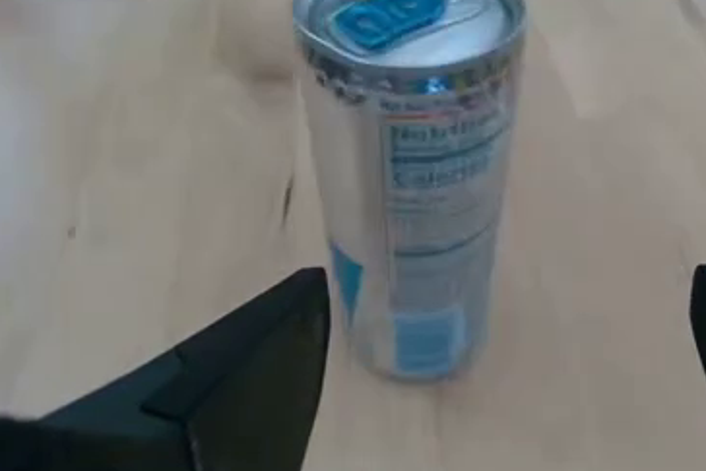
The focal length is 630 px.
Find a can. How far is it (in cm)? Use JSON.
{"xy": [408, 156], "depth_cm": 14.8}
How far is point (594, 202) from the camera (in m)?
0.282
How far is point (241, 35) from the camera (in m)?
0.357
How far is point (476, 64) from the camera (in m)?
0.136
